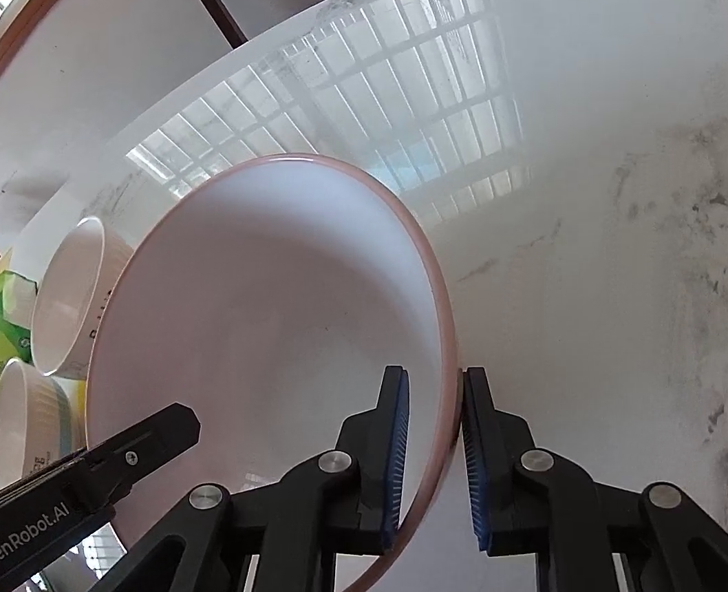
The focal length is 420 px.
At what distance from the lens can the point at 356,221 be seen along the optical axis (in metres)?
0.14

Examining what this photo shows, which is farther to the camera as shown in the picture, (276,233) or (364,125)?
(364,125)

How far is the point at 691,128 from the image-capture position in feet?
0.53

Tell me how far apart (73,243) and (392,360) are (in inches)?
10.61

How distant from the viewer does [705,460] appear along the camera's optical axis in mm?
116

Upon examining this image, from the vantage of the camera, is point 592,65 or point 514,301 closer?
point 514,301

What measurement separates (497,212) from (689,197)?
9.7 cm

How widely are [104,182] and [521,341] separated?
0.47 m

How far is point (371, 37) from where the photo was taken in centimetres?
29.6

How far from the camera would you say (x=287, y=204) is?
0.512ft

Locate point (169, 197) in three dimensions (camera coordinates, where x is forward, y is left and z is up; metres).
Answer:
(0.326, 0.167, 0.079)

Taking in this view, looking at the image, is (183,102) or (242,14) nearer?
(183,102)

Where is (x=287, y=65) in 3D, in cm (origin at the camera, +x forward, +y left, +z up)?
(32.8, 7.4, 19.8)

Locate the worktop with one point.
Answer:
(674, 231)

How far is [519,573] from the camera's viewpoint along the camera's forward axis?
0.13 metres

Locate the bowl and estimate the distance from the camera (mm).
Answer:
(270, 326), 181 mm

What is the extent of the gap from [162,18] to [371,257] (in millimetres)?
988

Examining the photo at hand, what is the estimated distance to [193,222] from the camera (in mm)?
163

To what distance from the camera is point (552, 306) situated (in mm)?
167
